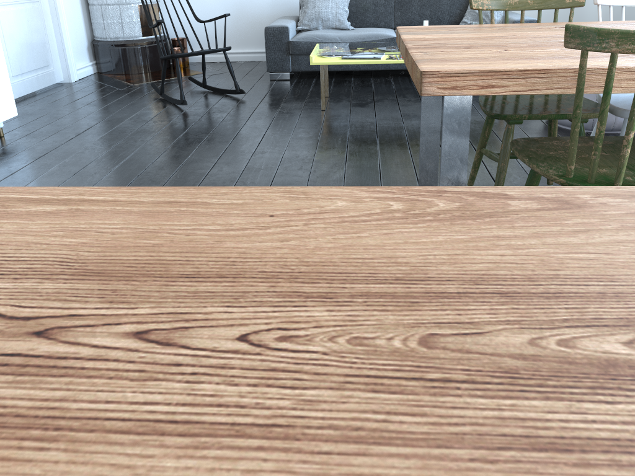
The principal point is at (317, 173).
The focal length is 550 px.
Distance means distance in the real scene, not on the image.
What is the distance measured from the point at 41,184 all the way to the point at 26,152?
616 millimetres

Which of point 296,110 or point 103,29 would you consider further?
point 103,29

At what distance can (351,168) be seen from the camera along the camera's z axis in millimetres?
2761

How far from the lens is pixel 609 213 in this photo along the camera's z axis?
0.18m

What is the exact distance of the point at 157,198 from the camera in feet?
0.66

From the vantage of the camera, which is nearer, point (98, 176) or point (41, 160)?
point (98, 176)

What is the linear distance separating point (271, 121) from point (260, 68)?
6.93 ft

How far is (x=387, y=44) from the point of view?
1035 cm

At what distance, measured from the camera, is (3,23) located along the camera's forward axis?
171 inches

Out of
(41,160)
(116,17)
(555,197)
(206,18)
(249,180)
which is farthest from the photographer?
(206,18)

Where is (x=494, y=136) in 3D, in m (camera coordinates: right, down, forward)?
(1.03, -0.21, 3.18)

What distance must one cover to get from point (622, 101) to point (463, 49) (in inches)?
33.3

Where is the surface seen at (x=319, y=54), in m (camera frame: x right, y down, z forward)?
(0.03, -2.13, 9.78)

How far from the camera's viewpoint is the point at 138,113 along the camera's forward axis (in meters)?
4.00

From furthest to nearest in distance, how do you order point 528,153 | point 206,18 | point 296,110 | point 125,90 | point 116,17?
point 206,18 > point 116,17 > point 125,90 > point 296,110 > point 528,153

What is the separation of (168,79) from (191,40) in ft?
3.32

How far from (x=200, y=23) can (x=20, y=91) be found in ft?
6.88

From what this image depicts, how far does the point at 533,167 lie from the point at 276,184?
1.36 metres

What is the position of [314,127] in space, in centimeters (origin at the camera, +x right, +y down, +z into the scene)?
(-2, -29, 348)

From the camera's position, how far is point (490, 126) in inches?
90.4

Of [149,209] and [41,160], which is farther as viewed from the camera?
[41,160]

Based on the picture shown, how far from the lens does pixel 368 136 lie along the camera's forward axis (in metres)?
3.27

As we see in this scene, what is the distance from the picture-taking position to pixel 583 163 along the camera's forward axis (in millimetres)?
1462
